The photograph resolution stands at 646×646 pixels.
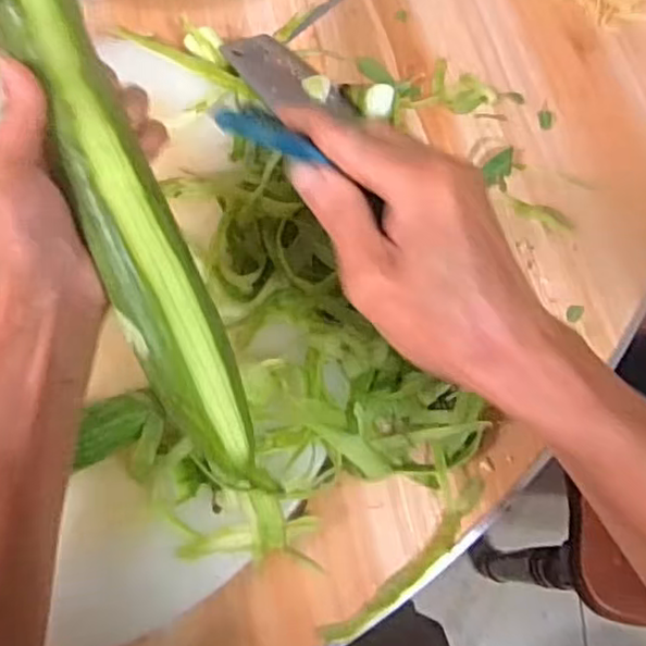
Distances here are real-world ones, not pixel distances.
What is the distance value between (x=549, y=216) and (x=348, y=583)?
291 mm

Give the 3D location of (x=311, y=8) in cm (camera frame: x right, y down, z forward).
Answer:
(-1.0, -27.6, 59.2)

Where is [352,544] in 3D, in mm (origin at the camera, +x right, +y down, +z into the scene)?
(17, 129, 474)

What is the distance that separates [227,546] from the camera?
444 mm

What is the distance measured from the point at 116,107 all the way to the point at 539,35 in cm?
40.4

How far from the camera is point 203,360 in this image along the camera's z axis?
14.09 inches

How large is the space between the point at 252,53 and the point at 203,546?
362mm

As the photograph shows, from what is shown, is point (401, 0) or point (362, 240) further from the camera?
point (401, 0)

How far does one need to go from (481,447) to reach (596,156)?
0.810 ft

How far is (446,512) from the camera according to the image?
476mm

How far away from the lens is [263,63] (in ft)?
1.813

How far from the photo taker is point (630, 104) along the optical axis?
1.882 feet

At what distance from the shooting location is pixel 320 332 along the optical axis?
0.463 m

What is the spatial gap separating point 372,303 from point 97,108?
172 mm

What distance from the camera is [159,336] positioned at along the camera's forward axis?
1.154ft

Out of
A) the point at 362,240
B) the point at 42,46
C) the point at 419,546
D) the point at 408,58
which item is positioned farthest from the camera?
the point at 408,58

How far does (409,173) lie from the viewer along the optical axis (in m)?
0.292

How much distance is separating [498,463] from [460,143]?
0.788 feet

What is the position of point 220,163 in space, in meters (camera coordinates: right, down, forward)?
(-0.074, -0.116, 0.504)

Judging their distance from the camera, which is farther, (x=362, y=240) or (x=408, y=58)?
(x=408, y=58)

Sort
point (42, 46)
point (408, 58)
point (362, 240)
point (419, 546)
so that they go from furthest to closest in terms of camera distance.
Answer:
point (408, 58) > point (419, 546) > point (42, 46) > point (362, 240)

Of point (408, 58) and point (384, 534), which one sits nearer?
point (384, 534)

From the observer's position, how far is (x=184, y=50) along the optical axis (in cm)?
56.1
